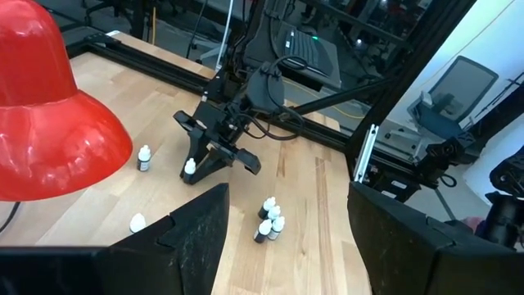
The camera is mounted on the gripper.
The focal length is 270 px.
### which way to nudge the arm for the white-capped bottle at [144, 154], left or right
left

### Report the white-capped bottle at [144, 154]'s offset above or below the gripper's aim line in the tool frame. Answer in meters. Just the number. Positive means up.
-0.096

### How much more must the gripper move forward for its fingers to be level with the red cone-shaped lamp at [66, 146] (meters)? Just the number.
0.095

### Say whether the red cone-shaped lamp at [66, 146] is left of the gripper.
yes

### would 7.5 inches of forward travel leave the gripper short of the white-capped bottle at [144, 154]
yes

